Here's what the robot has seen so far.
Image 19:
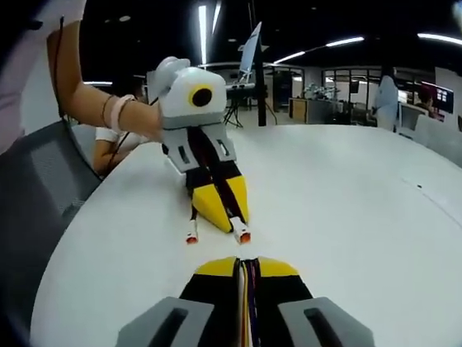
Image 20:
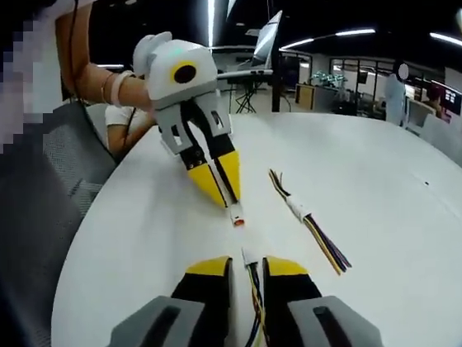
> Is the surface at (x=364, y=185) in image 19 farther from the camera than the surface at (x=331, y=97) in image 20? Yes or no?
No
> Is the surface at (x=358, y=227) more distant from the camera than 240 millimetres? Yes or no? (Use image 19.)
No
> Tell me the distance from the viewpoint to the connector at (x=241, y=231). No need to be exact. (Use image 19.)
154 millimetres
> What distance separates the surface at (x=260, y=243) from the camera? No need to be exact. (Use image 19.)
148 millimetres
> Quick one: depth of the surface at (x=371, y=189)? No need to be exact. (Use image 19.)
201 millimetres
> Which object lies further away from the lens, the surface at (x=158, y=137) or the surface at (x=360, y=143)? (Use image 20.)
The surface at (x=158, y=137)
